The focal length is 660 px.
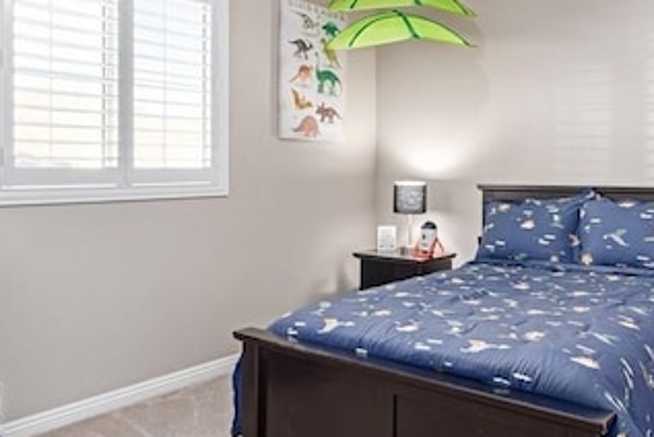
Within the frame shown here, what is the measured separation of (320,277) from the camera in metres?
4.67

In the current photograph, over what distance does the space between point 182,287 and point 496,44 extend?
257 centimetres

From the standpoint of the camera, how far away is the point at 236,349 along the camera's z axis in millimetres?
4102

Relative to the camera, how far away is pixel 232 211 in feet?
13.2

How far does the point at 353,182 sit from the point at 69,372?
2.36 m

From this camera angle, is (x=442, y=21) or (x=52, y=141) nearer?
(x=52, y=141)

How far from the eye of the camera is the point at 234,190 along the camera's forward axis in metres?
4.03

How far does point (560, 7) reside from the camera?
4.01m

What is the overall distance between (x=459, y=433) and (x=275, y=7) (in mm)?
3008

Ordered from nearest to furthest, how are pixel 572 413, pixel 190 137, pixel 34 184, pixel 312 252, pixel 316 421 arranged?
pixel 572 413 < pixel 316 421 < pixel 34 184 < pixel 190 137 < pixel 312 252

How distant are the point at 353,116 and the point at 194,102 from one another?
1430 millimetres

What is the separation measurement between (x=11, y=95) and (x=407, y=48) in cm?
279

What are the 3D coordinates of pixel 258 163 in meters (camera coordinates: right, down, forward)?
(-0.42, -0.35, 4.17)

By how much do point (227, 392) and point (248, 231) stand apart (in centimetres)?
97

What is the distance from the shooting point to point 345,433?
2.43 metres

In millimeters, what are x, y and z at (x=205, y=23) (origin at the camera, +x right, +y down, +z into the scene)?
(-696, -1132, 3796)

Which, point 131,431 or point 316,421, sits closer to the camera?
point 316,421

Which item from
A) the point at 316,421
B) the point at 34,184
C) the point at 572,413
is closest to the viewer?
the point at 572,413

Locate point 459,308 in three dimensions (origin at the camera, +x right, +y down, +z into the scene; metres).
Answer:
(0.55, 0.37, 2.70)

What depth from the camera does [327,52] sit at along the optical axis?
4525 millimetres

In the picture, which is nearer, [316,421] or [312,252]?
[316,421]

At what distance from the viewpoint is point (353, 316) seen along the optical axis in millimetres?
2601

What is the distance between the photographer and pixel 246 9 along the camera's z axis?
3997 mm
